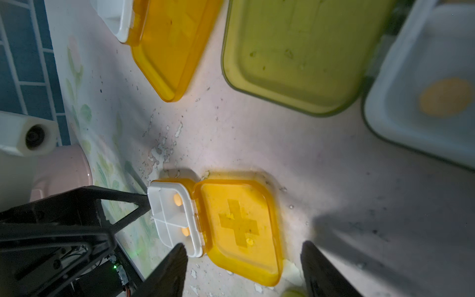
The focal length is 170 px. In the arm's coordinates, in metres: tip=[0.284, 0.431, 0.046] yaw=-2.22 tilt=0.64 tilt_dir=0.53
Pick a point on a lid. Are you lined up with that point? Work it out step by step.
Lid: pixel (241, 226)
Going straight down, the gripper lands at: (262, 221)
Error right in the image ≈ -0.018 m
Error up in the image ≈ -0.011 m
Image right, in the arm's axes = (cos(yaw), sin(yaw)) = (cos(-2.22), sin(-2.22)) = (-0.605, -0.797)
Image up, in the arm's axes = (-sin(yaw), cos(yaw)) = (0.797, -0.605)
Move = error right * image right + error up * image up = -0.018 * (-0.605, -0.797) + (-0.011) * (0.797, -0.605) = (0.002, 0.021) m
Goal = tip + move = (0.284, 0.431) + (0.002, 0.021) = (0.286, 0.452) m
Distance to move = sqrt(0.002^2 + 0.021^2) = 0.021 m
Lined up (within 0.02 m)? 0.021 >= 0.02, so no
